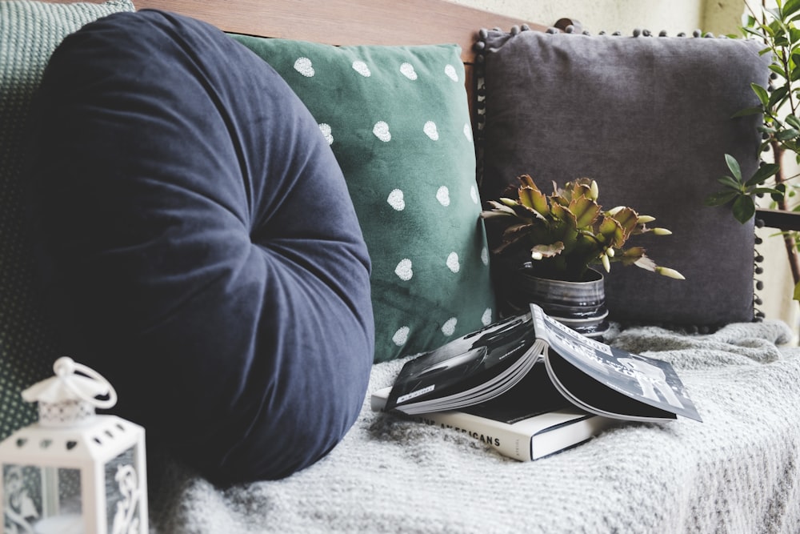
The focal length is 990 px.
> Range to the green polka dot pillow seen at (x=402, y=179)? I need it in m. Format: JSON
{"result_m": 1.213}
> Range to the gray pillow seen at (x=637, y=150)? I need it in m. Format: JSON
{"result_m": 1.444}
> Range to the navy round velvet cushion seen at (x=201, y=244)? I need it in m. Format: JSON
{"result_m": 0.828}
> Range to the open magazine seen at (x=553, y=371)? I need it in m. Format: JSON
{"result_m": 0.997}
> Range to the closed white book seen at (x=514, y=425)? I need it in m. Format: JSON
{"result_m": 0.976}
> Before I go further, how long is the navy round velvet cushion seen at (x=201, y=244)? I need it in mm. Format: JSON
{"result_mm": 419}
